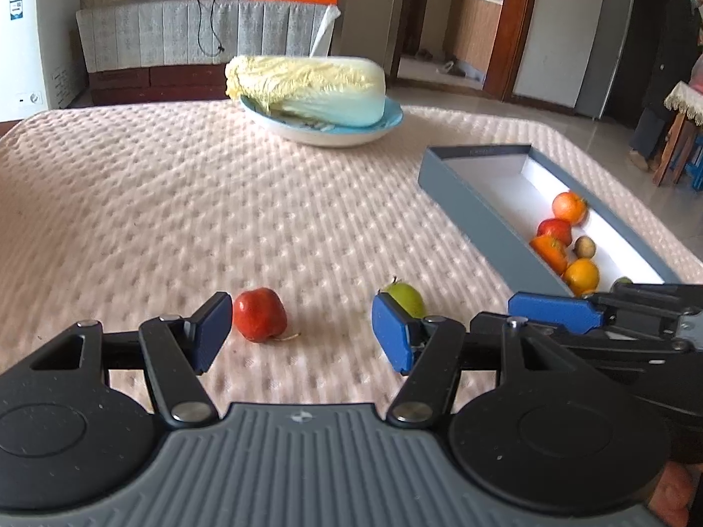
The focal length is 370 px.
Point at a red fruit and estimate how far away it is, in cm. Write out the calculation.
Pixel: (258, 314)
Edges: (250, 290), (266, 340)
Size in pixels = sqrt((266 - 250)^2 + (340 - 290)^2) = 52 px
Real size ≈ 3.0 cm
Distance = focal length * real size / size in pixels = 370 * 3.0 / 52 = 21.3 cm
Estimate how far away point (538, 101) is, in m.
2.49
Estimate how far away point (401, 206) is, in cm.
33.8
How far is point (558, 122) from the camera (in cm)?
239.2
